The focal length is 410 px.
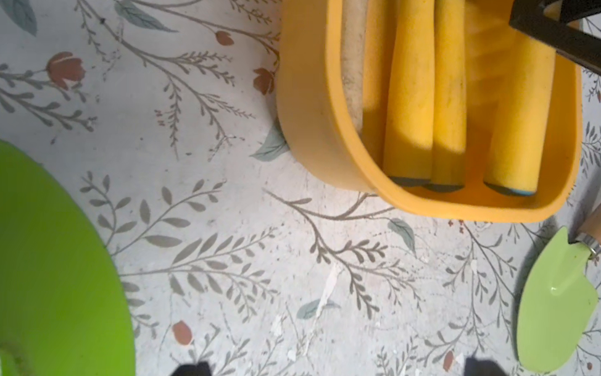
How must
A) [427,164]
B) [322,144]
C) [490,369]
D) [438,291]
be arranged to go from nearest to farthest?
[490,369], [322,144], [427,164], [438,291]

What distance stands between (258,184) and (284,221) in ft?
0.07

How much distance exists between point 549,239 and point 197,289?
0.26m

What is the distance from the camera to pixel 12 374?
127mm

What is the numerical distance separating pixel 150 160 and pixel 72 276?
0.05m

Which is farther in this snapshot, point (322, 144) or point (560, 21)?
point (560, 21)

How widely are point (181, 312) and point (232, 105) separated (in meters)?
0.08

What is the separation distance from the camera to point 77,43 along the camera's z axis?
0.15 metres

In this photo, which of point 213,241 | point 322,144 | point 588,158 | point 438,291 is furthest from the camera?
point 588,158

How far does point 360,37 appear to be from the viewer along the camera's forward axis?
0.18m

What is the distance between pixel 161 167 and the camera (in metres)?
0.17

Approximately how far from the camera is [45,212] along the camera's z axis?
0.14 m

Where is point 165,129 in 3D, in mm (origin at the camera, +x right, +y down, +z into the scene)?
(-53, -23, 169)

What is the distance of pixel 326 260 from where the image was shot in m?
0.20

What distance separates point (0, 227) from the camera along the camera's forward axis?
0.14 metres

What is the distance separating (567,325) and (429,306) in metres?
0.14

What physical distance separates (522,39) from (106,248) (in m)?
0.22

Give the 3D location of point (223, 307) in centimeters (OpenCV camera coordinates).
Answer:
(-3.1, 4.5, 18.0)

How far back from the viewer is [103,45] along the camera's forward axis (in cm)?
15.8

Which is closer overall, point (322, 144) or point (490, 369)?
point (490, 369)

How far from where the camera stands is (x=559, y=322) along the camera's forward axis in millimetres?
294

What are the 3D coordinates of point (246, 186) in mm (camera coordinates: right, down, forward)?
(-23, -1, 186)

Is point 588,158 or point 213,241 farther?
point 588,158
